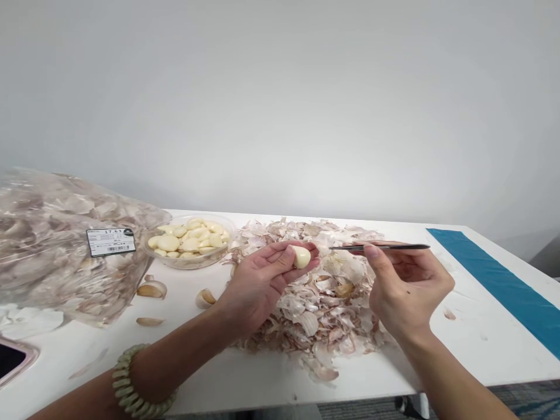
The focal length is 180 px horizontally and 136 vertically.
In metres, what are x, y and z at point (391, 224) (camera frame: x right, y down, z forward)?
(0.320, 0.055, 0.503)

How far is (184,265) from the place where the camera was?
0.985ft

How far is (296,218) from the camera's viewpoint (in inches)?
19.11

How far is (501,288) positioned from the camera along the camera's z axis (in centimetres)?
32.7

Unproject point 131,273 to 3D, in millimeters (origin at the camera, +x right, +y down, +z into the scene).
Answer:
(-200, 116, 267)

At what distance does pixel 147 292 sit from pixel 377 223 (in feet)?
1.705

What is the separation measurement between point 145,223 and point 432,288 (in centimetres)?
39.2

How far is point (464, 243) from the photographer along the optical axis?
1.502ft

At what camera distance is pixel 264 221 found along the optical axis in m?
0.465

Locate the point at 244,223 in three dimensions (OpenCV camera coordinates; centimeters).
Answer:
(-8.2, 4.2, 43.9)

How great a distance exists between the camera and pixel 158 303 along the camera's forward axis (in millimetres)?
265

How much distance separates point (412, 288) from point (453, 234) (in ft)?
1.682

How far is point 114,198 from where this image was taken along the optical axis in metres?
0.308

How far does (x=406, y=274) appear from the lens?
178 mm

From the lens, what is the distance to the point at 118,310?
0.833 ft

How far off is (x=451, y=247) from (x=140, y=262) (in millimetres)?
659
